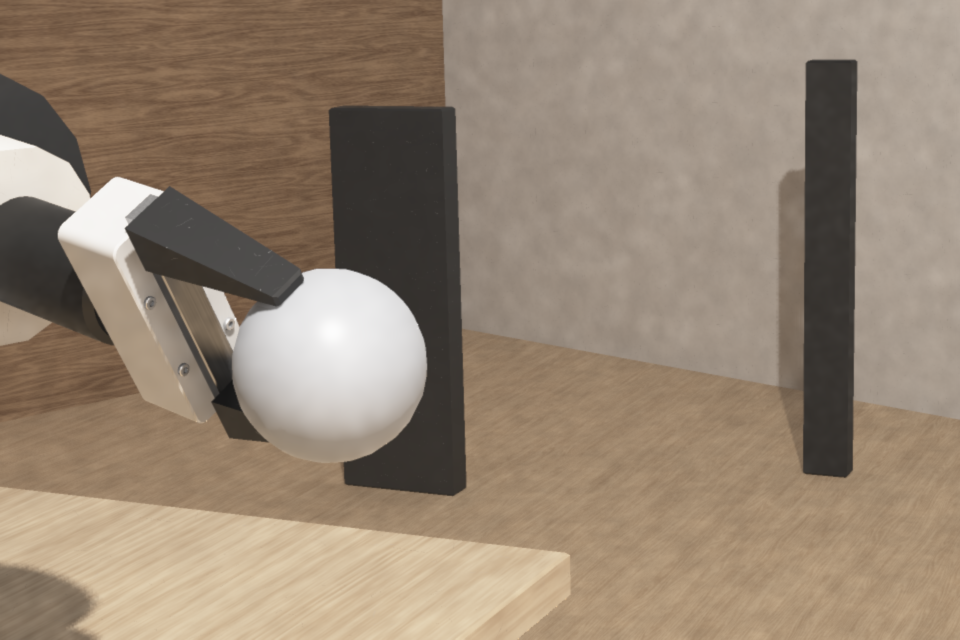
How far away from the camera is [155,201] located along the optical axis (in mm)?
653

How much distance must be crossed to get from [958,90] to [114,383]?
1963 mm

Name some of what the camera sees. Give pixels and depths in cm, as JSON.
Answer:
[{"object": "ball", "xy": [330, 367], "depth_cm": 61.6}]

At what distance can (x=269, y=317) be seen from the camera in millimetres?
627

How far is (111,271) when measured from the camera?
663 mm

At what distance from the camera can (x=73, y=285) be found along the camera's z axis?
69.5 centimetres

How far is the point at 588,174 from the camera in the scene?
4.58m

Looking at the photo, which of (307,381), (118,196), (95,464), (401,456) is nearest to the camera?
(307,381)

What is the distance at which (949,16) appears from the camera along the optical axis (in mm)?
3788

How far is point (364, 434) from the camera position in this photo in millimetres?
628

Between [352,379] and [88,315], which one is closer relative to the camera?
[352,379]

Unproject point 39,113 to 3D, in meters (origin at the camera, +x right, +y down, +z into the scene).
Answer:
(-0.189, -0.089, 0.812)

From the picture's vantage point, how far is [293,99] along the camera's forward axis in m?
4.56

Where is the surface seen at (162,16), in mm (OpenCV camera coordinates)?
(-719, -687, 4276)

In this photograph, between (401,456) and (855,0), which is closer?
(401,456)

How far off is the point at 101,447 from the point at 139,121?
2.653ft

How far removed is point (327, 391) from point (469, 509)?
9.134 feet

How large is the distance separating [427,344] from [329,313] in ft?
9.20
